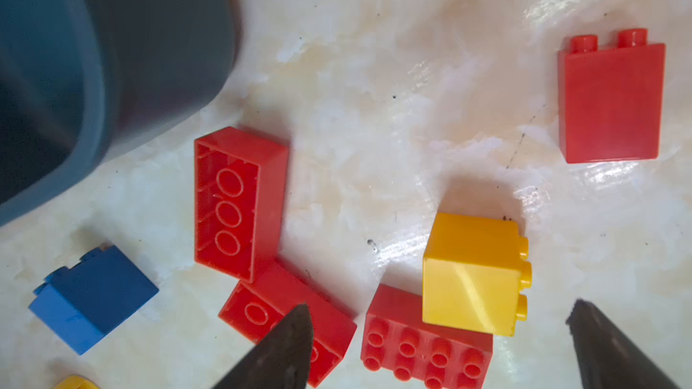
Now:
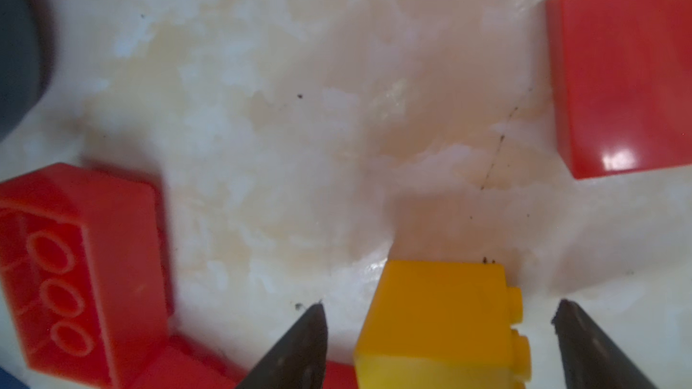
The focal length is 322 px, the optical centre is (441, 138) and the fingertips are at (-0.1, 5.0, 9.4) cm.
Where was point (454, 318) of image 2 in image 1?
[485, 245]
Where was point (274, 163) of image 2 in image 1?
[369, 139]
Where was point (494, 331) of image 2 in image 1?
[510, 254]
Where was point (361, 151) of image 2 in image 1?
[429, 136]
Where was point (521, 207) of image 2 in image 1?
[532, 182]
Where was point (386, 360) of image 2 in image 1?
[442, 263]
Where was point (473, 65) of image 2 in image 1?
[509, 87]
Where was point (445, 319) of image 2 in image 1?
[479, 245]
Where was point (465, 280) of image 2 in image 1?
[491, 227]
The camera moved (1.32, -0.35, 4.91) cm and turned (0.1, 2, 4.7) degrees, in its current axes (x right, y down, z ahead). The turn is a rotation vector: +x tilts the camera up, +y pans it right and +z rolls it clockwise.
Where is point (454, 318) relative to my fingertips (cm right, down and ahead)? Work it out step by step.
Same point in image 1: (485, 245)
Lens distortion: small
With the camera's turn undone = (485, 245) rotated by (-0.1, -2, -4.7) degrees = (482, 242)
Shift in y = 242 - 318 = -76 px
Pixels from centre = 242 - 138 = 104 px
Depth = (focal length * move down - pixels from centre * move ahead) / shift = (322 * (-0.35) - 104 * 4.91) / (-76) = (-112.7 - 510.64) / (-76) = -623.34 / (-76) = 8.2 cm
Right of the camera: about 0.3 cm
Down from the camera: about 4.3 cm
Offset = (right, down, depth) - fingertips = (0.3, 4.3, 8.2) - (-0.1, 5.0, 9.4) = (0.4, -0.7, -1.2) cm
Would the fingertips close on that exact spot? maybe
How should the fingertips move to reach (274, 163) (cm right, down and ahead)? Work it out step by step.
Same point in image 1: (369, 139)
Lens distortion: small
With the camera's turn undone = (369, 139) rotated by (-0.1, -2, -4.7) degrees = (357, 146)
Shift in x = 357 - 274 = 83 px
Pixels from centre = 357 - 441 = -84 px
Depth = (focal length * move right - pixels from centre * move ahead) / shift = (322 * 1.32 - (-84) * 4.91) / 83 = (425.04 - (-412.44)) / 83 = 837.48 / 83 = 10.1 cm
Right of the camera = (x - centre x) * depth / focal length = (274 - 441) * 10.1 / 322 = -5.2 cm
Down from the camera = (y - centre y) * depth / focal length = (163 - 138) * 10.1 / 322 = 0.8 cm
Offset = (right, down, depth) - fingertips = (-5.2, 0.8, 10.1) - (-0.1, 5.0, 9.4) = (-5.1, -4.2, 0.7) cm
Would the fingertips close on that exact spot? no
